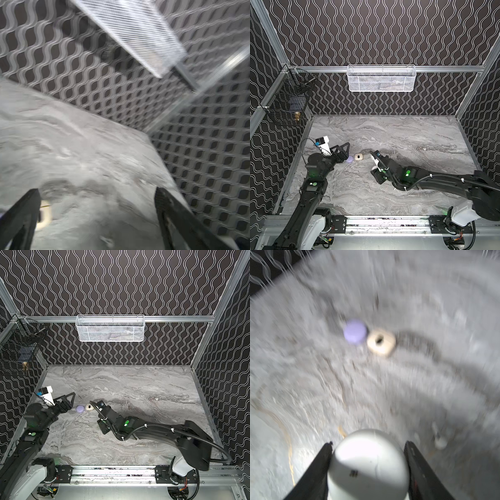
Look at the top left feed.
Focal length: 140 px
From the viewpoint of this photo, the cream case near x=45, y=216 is 251 millimetres away.
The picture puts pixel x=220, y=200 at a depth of 745 millimetres.
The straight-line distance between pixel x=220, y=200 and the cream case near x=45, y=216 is 770 millimetres.
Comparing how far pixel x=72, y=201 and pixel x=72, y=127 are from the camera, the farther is pixel x=72, y=127.
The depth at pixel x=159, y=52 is 462 millimetres.
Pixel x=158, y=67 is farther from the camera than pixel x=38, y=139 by 146 millimetres.
